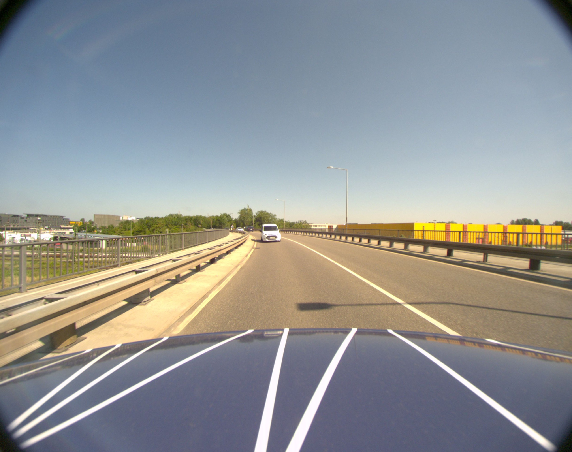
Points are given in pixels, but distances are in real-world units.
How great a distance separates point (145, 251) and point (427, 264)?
11.3 m

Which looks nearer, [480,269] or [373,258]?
[480,269]

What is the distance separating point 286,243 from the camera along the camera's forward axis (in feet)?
62.2

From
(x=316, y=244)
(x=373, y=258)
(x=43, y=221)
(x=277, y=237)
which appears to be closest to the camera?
(x=373, y=258)

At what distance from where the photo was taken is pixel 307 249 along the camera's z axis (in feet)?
45.3

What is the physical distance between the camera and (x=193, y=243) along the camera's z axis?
41.5 feet

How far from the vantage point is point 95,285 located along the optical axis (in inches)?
202

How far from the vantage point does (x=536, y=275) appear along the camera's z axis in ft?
18.1

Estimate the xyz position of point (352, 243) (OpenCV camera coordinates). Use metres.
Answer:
(5.44, 1.28, 16.63)

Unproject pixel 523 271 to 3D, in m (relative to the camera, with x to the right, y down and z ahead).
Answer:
(7.63, 1.38, 6.50)

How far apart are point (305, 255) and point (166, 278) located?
26.6 ft

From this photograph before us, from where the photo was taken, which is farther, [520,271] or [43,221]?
[43,221]

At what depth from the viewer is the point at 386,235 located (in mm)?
17178

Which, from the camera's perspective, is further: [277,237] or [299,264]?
[277,237]

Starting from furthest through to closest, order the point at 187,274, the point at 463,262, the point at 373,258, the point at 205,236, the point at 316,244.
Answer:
the point at 316,244 → the point at 205,236 → the point at 373,258 → the point at 463,262 → the point at 187,274

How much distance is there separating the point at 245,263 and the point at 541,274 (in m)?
10.0

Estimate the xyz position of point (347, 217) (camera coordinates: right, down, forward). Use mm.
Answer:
(7618, -1357, 25295)

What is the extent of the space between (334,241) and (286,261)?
1116 centimetres

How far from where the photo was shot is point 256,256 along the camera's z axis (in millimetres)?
10950

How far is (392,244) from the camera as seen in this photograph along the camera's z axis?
11.7m

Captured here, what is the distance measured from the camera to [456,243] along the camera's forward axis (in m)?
10.9

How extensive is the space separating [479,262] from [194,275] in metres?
10.7

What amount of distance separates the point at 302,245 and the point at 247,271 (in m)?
9.98
